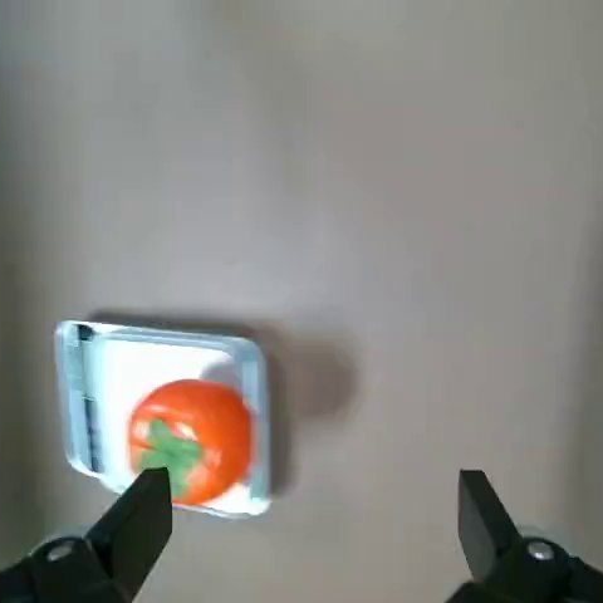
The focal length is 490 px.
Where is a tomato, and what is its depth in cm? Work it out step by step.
Position in the image: (190, 427)
Edge pixels: (190, 380), (190, 504)
Apparent size = 504 − 380 = 124 px
Actual size ≈ 7.8 cm
Distance = focal length × actual size ÷ apparent size = 490 × 7.8 ÷ 124 = 30.8 cm
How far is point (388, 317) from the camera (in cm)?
34.6
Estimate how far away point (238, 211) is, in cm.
37.0
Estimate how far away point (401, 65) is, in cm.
31.4
